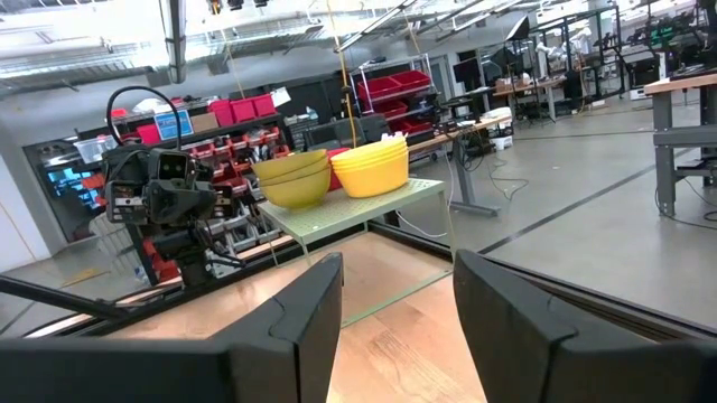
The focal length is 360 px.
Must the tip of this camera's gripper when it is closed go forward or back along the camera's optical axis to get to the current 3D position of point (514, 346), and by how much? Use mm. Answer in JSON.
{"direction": "back", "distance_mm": 38}

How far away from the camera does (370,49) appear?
4841 millimetres

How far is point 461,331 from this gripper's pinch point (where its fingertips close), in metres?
0.332

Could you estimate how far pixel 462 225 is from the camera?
297.4cm

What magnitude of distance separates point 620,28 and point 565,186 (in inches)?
121.98

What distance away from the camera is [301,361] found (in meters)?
0.061

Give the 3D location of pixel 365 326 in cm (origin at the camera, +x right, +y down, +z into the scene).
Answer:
(0.8, 15.6, 45.8)

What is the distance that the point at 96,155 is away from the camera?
2.356 meters

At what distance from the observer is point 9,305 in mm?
2942

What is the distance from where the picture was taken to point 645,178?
9.668 feet

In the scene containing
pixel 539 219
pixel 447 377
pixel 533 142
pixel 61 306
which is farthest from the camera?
pixel 533 142

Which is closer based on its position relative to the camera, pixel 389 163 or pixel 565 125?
pixel 389 163

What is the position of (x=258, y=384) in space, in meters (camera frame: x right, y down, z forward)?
(-0.012, 0.022, 0.043)

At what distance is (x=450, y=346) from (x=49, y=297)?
64.0 cm

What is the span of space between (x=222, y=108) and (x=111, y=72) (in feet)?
10.276

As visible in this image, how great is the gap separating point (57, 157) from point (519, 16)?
6.304m

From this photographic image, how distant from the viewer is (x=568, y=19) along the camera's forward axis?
504.3cm

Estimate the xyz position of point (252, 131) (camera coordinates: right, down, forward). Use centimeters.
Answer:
(-66.1, -44.3, 223.2)

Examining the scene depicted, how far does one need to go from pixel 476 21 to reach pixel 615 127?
234.3 centimetres

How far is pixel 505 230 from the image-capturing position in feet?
8.844

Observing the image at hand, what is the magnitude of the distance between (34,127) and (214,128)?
137.46 inches

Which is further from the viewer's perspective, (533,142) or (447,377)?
(533,142)

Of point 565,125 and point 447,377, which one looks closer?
point 447,377

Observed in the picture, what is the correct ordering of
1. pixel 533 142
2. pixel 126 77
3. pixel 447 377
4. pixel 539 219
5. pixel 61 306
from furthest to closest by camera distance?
pixel 533 142 → pixel 126 77 → pixel 539 219 → pixel 61 306 → pixel 447 377

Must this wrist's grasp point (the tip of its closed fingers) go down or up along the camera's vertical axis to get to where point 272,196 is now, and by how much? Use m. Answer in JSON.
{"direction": "up", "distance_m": 0.029}

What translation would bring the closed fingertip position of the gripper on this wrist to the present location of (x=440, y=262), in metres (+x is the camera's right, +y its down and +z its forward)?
(0.118, 0.075, 0.466)

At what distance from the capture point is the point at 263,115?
2.232 meters
